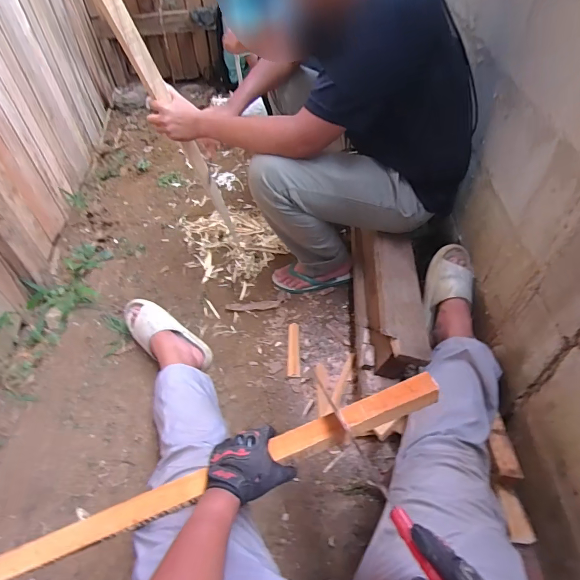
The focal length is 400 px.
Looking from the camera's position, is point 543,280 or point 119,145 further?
point 119,145

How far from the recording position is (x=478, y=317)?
1.031 m

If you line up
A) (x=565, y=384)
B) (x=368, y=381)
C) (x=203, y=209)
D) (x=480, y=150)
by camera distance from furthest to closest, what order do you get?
(x=203, y=209) → (x=480, y=150) → (x=368, y=381) → (x=565, y=384)

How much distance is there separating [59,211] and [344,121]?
1240 millimetres

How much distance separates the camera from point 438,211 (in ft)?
3.754

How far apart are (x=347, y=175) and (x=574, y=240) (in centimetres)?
49.1

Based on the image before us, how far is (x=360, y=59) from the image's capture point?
851 millimetres

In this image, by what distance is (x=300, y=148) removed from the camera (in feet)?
2.930

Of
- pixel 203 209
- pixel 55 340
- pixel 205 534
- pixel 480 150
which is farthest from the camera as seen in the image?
pixel 203 209

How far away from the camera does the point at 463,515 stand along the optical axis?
56.1cm

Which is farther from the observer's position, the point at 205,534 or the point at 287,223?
the point at 287,223

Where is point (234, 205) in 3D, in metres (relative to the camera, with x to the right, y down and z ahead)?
(-0.206, -0.306, 1.498)

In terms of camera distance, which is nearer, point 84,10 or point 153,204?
point 153,204

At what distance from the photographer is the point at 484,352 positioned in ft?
2.937

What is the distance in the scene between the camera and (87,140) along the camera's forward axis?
1.926 metres

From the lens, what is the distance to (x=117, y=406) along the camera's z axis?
105.0 cm

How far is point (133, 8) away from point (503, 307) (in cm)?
251.0

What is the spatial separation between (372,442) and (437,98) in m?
0.819

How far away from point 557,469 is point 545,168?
1.824ft

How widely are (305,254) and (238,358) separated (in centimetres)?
35.9

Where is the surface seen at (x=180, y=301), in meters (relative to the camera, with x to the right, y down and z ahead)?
(-0.358, 0.041, 1.295)

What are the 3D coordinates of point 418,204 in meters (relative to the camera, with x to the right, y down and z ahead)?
(0.337, -0.220, 1.074)

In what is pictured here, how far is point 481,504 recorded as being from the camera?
0.593 m
